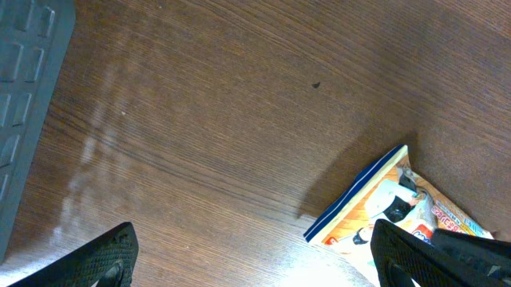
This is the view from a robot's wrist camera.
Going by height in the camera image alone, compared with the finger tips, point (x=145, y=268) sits lower.
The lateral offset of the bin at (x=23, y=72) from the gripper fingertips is 17.1 cm to the left.
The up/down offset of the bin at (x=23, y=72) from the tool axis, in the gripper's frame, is 3.7 cm up.
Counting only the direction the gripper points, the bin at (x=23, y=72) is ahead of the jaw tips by 12.1 cm.
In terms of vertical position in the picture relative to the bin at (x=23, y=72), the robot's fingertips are further down.
